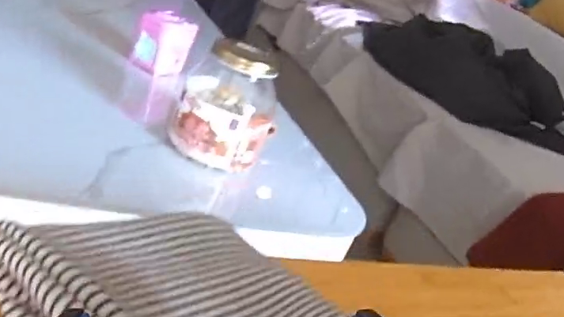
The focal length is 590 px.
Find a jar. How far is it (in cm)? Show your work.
Position in the image: (224, 117)
Edges: (205, 165), (254, 46)
Span in the image = √((254 − 205)² + (165 − 46)²) = 129 px
True span ≈ 15.7 cm
Depth = focal length × true span ÷ span in the image = 590 × 15.7 ÷ 129 = 71.8 cm
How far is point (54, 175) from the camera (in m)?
0.605
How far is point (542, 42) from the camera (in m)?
1.754
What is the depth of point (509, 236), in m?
1.002
